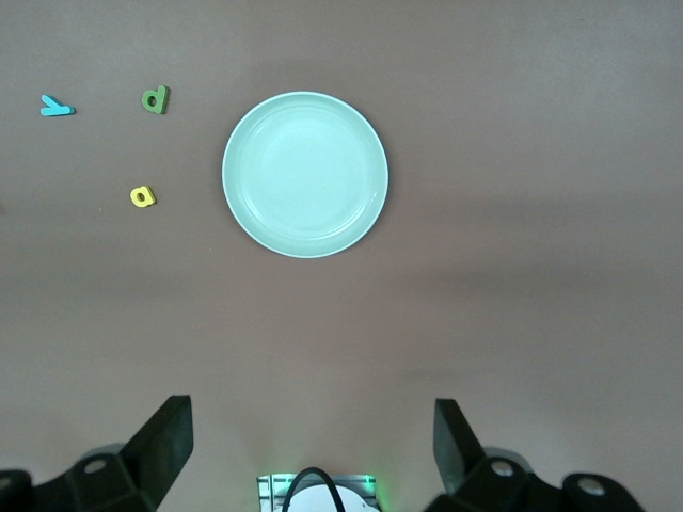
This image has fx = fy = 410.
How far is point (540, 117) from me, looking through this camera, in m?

0.498 m

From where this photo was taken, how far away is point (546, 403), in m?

0.641 m

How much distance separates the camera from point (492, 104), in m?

0.492 m

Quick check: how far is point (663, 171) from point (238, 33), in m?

0.548 m

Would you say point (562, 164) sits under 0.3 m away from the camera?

no

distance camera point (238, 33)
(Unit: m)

0.464 m

